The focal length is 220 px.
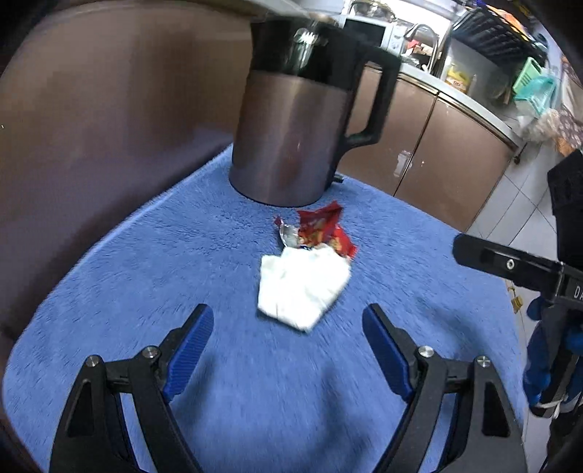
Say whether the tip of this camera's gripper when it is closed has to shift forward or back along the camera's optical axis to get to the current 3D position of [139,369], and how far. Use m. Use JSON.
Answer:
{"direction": "back", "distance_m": 0.071}

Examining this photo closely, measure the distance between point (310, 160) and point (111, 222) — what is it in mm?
266

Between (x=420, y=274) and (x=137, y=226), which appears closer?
(x=137, y=226)

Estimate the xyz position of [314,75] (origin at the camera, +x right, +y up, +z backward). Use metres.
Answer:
(0.027, 0.174, -0.181)

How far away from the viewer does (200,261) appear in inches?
7.96

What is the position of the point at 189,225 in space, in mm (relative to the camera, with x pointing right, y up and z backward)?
(-110, 21, -231)

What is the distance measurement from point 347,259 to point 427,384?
141mm

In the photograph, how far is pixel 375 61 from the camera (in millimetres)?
196

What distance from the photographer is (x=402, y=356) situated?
72 mm

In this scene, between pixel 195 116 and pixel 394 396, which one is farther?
pixel 195 116

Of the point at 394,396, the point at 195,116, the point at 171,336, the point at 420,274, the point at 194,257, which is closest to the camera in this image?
the point at 171,336

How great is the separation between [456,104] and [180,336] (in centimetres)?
107.1

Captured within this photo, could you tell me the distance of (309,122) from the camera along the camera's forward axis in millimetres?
220

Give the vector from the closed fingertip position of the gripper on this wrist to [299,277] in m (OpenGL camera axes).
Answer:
(0.009, 0.008, -0.045)

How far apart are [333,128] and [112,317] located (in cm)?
30.5

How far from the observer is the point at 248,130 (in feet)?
0.79

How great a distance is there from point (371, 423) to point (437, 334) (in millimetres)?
122

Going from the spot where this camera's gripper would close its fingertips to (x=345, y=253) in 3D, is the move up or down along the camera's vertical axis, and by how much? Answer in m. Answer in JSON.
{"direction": "up", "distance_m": 0.025}

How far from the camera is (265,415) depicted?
12.0 centimetres

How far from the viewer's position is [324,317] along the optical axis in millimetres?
185

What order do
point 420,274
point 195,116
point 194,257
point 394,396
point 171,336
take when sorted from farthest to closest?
point 195,116 > point 420,274 > point 194,257 > point 394,396 > point 171,336

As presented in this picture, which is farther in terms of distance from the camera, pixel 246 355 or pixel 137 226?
pixel 137 226

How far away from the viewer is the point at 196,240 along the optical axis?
0.22 metres

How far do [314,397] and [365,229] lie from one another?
0.22m

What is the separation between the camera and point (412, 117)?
71.1 centimetres

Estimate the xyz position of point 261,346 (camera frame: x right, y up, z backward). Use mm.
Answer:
(-21, -78, -158)

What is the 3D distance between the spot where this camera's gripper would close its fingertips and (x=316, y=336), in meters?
0.06
